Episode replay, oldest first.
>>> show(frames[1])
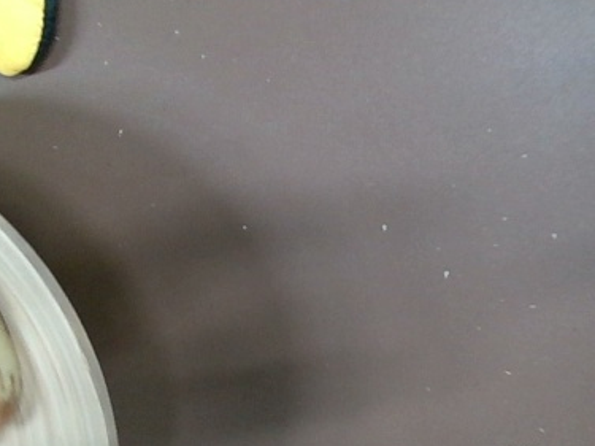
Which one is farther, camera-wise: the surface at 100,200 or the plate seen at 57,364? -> The more distant is the surface at 100,200.
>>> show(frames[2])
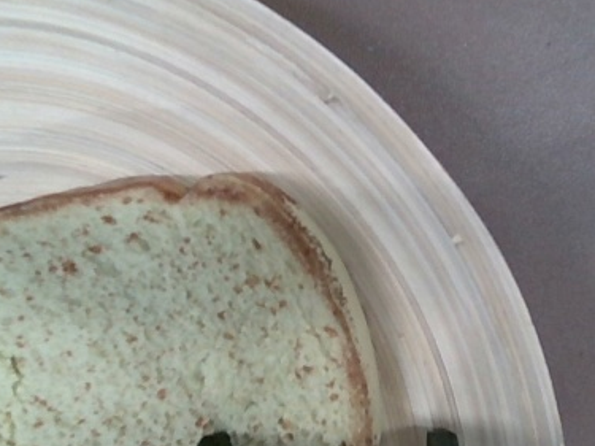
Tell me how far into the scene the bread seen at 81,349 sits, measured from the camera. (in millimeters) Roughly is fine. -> It's about 157mm away.
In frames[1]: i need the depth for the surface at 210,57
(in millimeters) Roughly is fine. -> 332mm from the camera.
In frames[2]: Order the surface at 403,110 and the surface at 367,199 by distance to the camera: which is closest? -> The surface at 367,199 is closest.
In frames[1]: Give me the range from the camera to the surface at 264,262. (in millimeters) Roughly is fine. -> It's 339mm away.
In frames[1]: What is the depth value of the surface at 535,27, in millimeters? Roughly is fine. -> Looks like 298mm.
